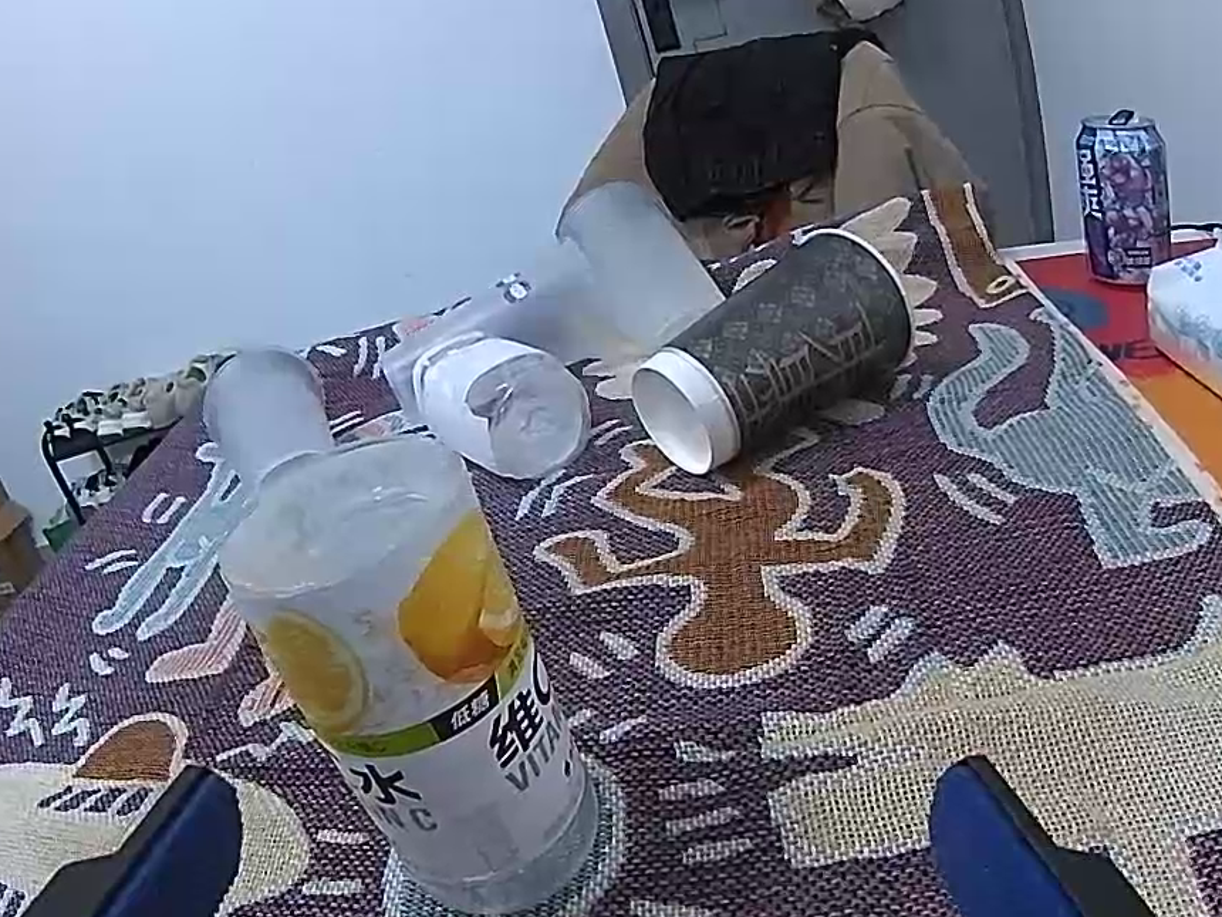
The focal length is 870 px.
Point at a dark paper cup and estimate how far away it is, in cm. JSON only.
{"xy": [822, 326], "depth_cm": 41.4}
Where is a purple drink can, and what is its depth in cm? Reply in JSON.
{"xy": [1121, 154], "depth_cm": 45.8}
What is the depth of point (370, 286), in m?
2.003
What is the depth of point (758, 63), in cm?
101.7
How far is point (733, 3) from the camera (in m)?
1.586
